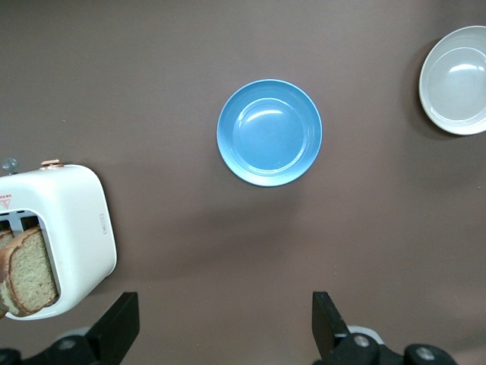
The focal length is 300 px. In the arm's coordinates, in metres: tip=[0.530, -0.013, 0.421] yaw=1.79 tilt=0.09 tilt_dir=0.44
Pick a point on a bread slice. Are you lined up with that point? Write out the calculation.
Bread slice: pixel (27, 284)
Where the gripper would land: (236, 179)
Gap right in the picture ≈ -0.282 m
Gap up in the picture ≈ -0.105 m
Picture right, in the arm's axes = (cos(yaw), sin(yaw)) = (cos(1.79), sin(1.79)) = (-0.217, 0.976)
Picture up, in the arm's axes = (-sin(yaw), cos(yaw)) = (-0.976, -0.217)
Move = gap right × picture right + gap up × picture up = -0.282 × (-0.217, 0.976) + (-0.105) × (-0.976, -0.217) = (0.164, -0.252) m
Target = tip + move = (0.530, -0.013) + (0.164, -0.252) = (0.694, -0.265) m
Distance to move = √(0.164² + (-0.252)²) = 0.301 m
Lined up (within 0.02 m)? 0.301 ≥ 0.02, so no
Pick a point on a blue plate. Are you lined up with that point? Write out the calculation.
Blue plate: pixel (269, 134)
Where the gripper would land: (236, 179)
Gap right in the picture ≈ 0.066 m
Gap up in the picture ≈ 0.087 m
Picture right, in the arm's axes = (cos(yaw), sin(yaw)) = (cos(1.79), sin(1.79)) = (-0.217, 0.976)
Picture up, in the arm's axes = (-sin(yaw), cos(yaw)) = (-0.976, -0.217)
Move = gap right × picture right + gap up × picture up = 0.066 × (-0.217, 0.976) + 0.087 × (-0.976, -0.217) = (-0.099, 0.046) m
Target = tip + move = (0.530, -0.013) + (-0.099, 0.046) = (0.431, 0.033) m
Distance to move = √((-0.099)² + 0.046²) = 0.109 m
Lined up (within 0.02 m)? 0.109 ≥ 0.02, so no
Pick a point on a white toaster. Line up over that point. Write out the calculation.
White toaster: pixel (58, 197)
Where the gripper would land: (236, 179)
Gap right in the picture ≈ -0.265 m
Gap up in the picture ≈ 0.002 m
Picture right, in the arm's axes = (cos(yaw), sin(yaw)) = (cos(1.79), sin(1.79)) = (-0.217, 0.976)
Picture up, in the arm's axes = (-sin(yaw), cos(yaw)) = (-0.976, -0.217)
Move = gap right × picture right + gap up × picture up = -0.265 × (-0.217, 0.976) + 0.002 × (-0.976, -0.217) = (0.056, -0.259) m
Target = tip + move = (0.530, -0.013) + (0.056, -0.259) = (0.586, -0.272) m
Distance to move = √(0.056² + (-0.259)²) = 0.265 m
Lined up before the move (within 0.02 m)? 0.265 ≥ 0.02, so no
